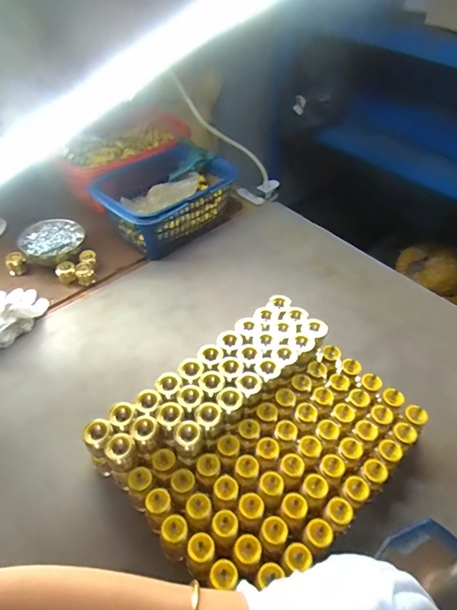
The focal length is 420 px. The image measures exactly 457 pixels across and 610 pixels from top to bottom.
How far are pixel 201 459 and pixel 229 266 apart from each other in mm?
380

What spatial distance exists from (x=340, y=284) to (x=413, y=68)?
744mm

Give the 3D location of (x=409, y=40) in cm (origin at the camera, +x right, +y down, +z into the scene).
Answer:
(45.9, -67.1, 106.5)

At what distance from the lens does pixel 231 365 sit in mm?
529

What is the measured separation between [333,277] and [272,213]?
20.4 cm

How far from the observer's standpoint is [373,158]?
1316 millimetres

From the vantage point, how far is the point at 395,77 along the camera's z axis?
1135mm

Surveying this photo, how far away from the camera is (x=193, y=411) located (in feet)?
1.585

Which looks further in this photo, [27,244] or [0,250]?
[0,250]

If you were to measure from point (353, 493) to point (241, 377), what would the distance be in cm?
17.7

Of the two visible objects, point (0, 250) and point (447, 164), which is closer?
point (0, 250)

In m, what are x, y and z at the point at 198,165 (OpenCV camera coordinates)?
(-0.058, -0.269, 0.811)

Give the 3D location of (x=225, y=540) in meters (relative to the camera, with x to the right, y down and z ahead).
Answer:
(-0.003, 0.233, 0.415)

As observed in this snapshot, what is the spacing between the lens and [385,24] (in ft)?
3.558

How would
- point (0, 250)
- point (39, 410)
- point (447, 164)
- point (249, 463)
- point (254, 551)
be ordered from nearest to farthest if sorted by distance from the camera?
point (254, 551), point (249, 463), point (39, 410), point (0, 250), point (447, 164)

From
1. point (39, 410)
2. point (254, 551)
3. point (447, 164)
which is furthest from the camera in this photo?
point (447, 164)

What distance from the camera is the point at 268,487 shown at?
0.448 metres

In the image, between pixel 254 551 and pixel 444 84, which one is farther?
pixel 444 84

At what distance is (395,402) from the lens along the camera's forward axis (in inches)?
20.71

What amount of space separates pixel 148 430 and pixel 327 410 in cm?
22.5

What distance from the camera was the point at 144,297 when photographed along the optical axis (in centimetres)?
68.4

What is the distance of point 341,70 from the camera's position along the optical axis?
1.150 metres

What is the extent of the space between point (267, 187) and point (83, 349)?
1.851 feet
